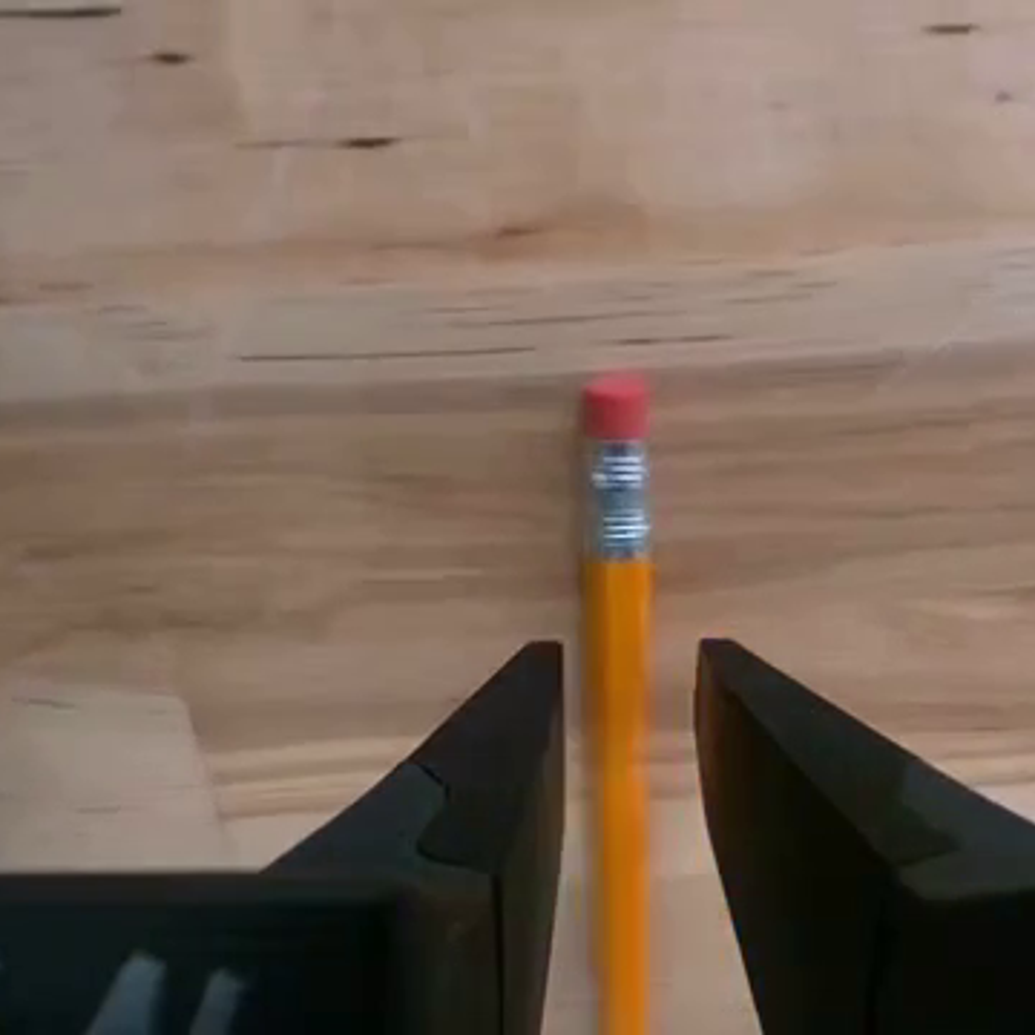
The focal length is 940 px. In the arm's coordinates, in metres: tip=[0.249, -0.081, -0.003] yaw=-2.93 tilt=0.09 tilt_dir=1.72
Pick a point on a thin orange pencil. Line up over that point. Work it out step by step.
Thin orange pencil: pixel (616, 622)
Spot straight below the gripper: (639, 647)
Gap right in the picture ≈ -0.002 m
Gap up in the picture ≈ 0.004 m
Picture right, in the arm's axes = (cos(yaw), sin(yaw)) = (cos(-2.93), sin(-2.93)) = (-0.978, -0.210)
Picture up, in the arm's axes = (-sin(yaw), cos(yaw)) = (0.210, -0.978)
Move = gap right × picture right + gap up × picture up = -0.002 × (-0.978, -0.210) + 0.004 × (0.210, -0.978) = (0.003, -0.003) m
New position = tip + move = (0.249, -0.081) + (0.003, -0.003) = (0.252, -0.084) m
Distance to move = √(0.003² + (-0.003)²) = 0.004 m
Lined up before moving (within 0.02 m)? 0.004 < 0.02, so yes
